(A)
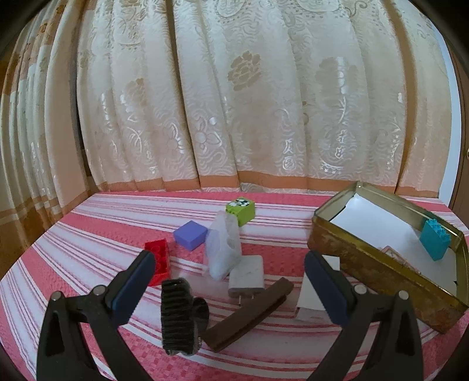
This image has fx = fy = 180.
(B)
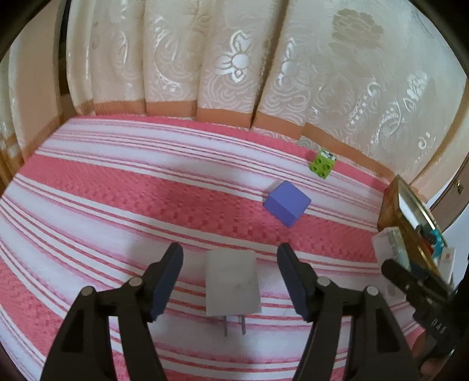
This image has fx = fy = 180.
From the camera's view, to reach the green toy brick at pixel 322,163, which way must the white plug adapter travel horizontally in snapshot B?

right

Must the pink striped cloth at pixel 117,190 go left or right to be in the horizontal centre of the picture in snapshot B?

right

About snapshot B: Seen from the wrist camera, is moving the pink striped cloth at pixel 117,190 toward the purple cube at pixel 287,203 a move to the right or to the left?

right

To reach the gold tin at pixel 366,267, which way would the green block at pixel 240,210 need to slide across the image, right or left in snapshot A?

right

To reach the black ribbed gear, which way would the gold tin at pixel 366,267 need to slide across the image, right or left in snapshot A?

left

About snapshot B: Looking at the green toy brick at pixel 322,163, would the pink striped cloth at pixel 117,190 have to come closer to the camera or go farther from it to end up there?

farther

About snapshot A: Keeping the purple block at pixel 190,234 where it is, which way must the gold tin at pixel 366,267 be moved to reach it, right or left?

left

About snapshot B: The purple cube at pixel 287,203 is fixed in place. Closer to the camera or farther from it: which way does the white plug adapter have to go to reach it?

farther

